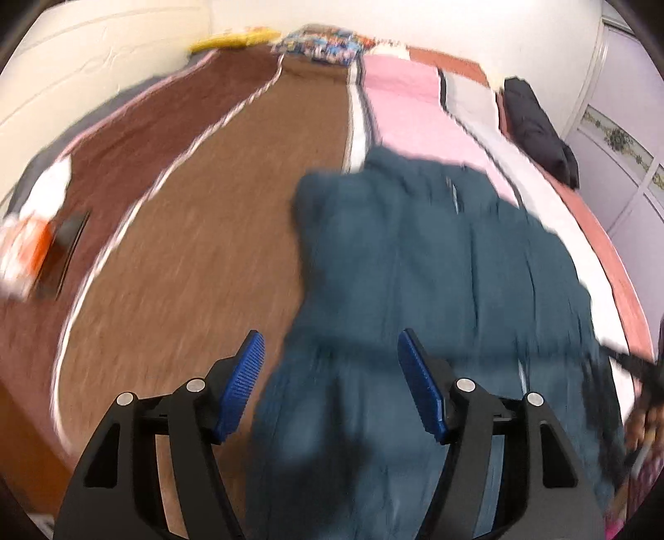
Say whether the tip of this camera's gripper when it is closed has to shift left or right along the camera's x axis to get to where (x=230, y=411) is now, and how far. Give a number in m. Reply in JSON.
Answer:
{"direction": "left", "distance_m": 0.031}

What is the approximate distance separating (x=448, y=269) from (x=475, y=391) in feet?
0.66

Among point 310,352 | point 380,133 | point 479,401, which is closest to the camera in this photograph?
point 479,401

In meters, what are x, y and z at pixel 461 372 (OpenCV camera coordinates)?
(0.117, 0.090, 0.194)

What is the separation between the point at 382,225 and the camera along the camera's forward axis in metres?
0.27

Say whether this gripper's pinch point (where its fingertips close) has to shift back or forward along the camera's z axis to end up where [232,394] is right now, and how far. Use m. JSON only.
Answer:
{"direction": "back", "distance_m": 0.058}

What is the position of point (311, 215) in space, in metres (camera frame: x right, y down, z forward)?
(-0.019, -0.058, 0.264)

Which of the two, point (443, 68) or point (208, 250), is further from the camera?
point (443, 68)

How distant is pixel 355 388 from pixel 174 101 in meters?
0.76

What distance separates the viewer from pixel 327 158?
38.8cm

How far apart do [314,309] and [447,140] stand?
0.60m

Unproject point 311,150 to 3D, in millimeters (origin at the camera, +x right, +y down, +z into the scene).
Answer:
(-31, -205, 400)

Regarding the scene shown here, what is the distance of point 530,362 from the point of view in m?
0.21

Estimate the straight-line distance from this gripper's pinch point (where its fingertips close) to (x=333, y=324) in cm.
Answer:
7.0

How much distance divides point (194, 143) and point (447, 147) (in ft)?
1.79

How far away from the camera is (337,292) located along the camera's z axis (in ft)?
0.70

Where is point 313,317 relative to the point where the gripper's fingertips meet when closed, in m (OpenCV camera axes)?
(-0.012, 0.000, 0.057)

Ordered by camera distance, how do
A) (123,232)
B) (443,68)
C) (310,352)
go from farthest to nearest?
(443,68), (123,232), (310,352)

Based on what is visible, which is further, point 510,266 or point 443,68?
point 443,68

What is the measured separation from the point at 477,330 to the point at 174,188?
1.374 ft

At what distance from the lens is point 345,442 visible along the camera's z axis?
14.9cm

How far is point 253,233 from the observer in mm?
275

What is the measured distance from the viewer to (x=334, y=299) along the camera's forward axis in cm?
20.9

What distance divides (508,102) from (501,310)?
1.22 metres

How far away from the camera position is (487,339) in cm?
21.9

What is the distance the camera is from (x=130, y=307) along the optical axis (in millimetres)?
200

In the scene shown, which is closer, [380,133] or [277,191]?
[277,191]
